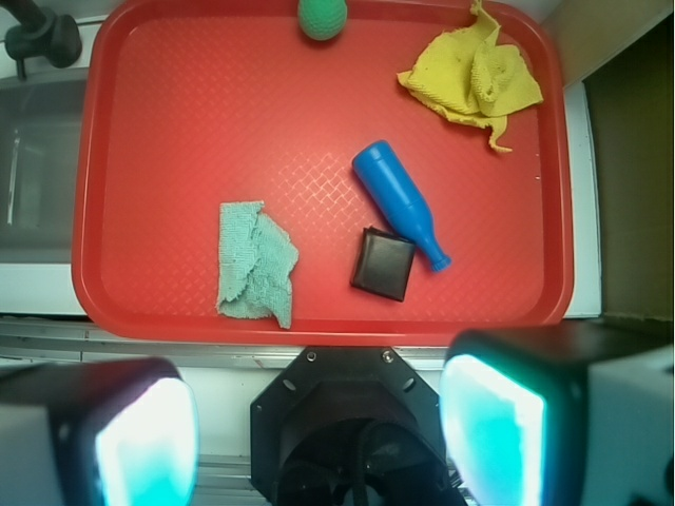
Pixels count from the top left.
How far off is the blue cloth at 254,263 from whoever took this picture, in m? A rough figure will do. The camera is separated from the blue cloth at 254,263 by 0.27 m.
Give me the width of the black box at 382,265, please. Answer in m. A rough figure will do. The real-world width of the black box at 382,265 is close to 0.04 m.
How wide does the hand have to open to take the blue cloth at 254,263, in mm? The true width of the blue cloth at 254,263 is 60 mm.
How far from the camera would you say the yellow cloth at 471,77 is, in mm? In camera coordinates, the yellow cloth at 471,77 has a depth of 280 mm.
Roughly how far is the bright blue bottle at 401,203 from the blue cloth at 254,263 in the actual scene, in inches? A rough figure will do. The vector from the bright blue bottle at 401,203 to the blue cloth at 254,263 has a length of 5 in.
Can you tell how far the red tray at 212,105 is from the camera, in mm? The camera sees the red tray at 212,105 at a depth of 295 mm.
